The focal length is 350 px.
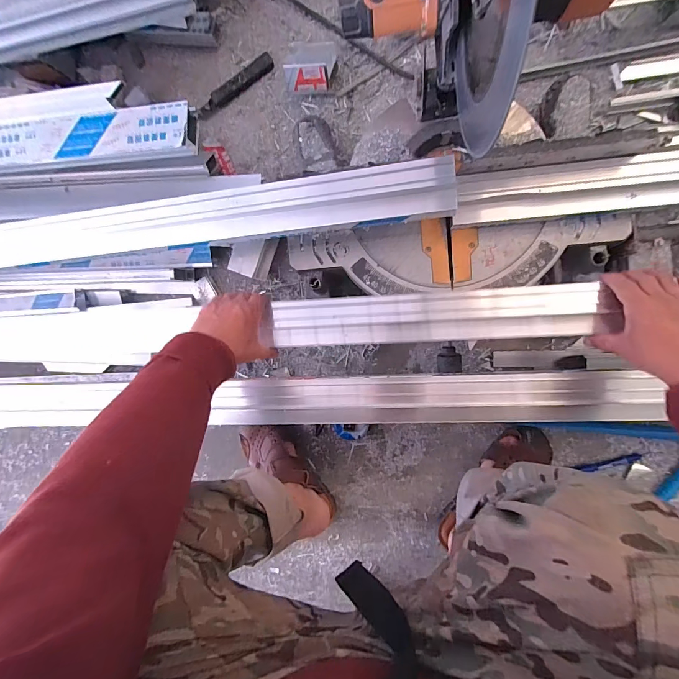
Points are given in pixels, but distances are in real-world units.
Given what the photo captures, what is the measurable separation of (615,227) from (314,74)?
534mm

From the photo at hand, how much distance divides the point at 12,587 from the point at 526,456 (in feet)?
2.098

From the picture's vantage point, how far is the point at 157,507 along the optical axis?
27.7 cm

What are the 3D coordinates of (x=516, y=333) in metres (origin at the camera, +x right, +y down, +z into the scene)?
(0.276, -0.009, 0.552)

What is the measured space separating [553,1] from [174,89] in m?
0.697

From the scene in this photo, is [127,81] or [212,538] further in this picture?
[127,81]

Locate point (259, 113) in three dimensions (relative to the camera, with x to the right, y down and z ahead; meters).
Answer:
(-0.153, -0.435, 0.686)

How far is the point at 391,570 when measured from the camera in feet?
2.196

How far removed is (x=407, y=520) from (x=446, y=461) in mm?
134

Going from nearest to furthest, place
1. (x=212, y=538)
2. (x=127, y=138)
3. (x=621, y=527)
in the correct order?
(x=621, y=527) < (x=212, y=538) < (x=127, y=138)

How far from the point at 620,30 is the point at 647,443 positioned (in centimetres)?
69.8

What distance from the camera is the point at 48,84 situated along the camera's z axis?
2.330ft

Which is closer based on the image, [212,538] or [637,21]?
[212,538]

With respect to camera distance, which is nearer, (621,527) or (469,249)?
(621,527)

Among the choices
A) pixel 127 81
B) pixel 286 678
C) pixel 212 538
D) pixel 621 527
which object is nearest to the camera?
pixel 621 527

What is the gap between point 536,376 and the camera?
616 mm

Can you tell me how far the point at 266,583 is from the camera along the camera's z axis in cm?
70.6

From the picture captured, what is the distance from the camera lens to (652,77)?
0.589 meters

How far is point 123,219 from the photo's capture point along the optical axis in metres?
0.791

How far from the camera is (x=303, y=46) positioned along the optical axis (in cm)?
64.9

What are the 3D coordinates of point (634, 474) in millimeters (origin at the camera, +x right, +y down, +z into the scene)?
(504, 230, 603)

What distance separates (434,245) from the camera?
52.1 centimetres

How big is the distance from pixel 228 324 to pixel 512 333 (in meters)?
0.425
